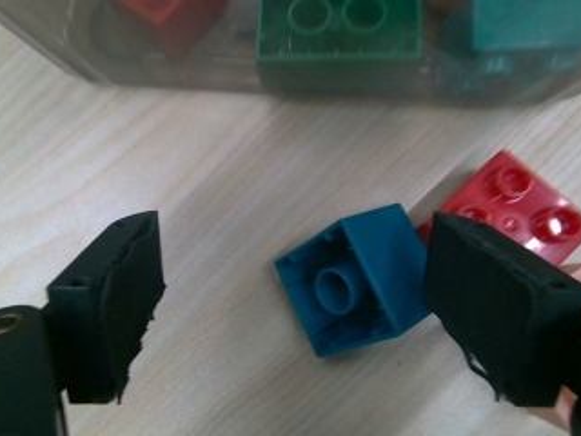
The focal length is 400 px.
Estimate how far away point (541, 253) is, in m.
0.105
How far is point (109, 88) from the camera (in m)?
0.153
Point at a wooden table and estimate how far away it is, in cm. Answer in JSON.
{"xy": [57, 182], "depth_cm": 14.8}
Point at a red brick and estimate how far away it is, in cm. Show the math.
Location: (525, 206)
Opposite edges: (470, 177), (567, 256)
Size in the image = sqrt((567 - 470)^2 + (256 - 177)^2) = 125 px
True size ≈ 3.2 cm
Depth = focal length * true size / size in the image = 400 * 3.2 / 125 = 10.2 cm
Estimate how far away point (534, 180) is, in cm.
10.8
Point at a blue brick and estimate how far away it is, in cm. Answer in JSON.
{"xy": [351, 280], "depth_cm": 10.5}
